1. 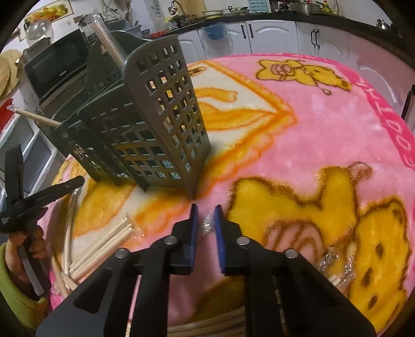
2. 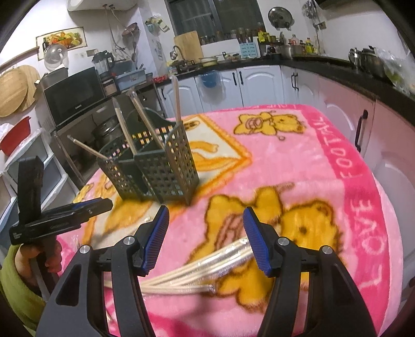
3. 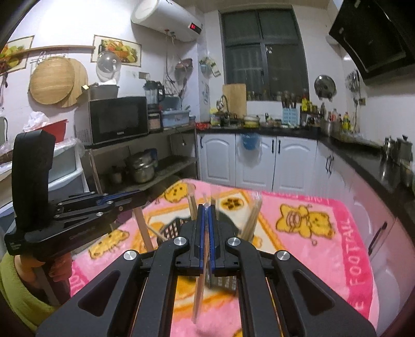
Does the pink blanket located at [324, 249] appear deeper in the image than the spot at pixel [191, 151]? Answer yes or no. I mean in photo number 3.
No.
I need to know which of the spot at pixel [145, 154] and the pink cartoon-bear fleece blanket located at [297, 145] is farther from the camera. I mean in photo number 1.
pink cartoon-bear fleece blanket located at [297, 145]
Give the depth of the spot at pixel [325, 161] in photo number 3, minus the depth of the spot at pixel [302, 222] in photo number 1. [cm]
86.5
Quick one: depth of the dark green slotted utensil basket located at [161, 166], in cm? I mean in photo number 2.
23.0
